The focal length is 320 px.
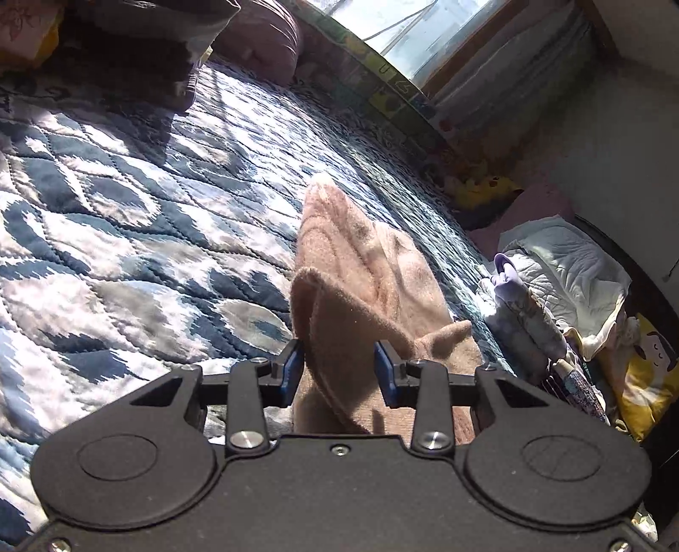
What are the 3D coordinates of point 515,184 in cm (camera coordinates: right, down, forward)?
(102.7, -53.0, 161.4)

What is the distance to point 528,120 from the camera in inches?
63.59

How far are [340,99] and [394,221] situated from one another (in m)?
1.27

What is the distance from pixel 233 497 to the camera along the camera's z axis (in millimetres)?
44

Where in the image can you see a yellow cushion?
(649,374)

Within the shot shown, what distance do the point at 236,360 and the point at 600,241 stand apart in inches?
62.89

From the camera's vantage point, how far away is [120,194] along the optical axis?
171 mm

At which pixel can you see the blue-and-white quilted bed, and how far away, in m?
(127, 221), 0.166 m

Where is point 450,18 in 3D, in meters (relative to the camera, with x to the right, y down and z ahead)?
(0.631, -1.473, 1.303)

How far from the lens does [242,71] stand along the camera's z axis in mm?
839

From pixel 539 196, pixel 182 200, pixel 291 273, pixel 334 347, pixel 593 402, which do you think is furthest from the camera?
pixel 539 196

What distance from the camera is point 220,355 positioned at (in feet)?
0.51

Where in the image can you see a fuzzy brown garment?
[365,289]

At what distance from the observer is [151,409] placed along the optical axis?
2.48 inches

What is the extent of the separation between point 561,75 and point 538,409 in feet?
7.67

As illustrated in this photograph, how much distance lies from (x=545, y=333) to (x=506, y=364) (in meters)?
0.13

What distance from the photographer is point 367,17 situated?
125.2 cm

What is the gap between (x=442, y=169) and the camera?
184.8cm

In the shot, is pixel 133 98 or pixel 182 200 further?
pixel 133 98

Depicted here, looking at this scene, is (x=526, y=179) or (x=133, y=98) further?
(x=526, y=179)
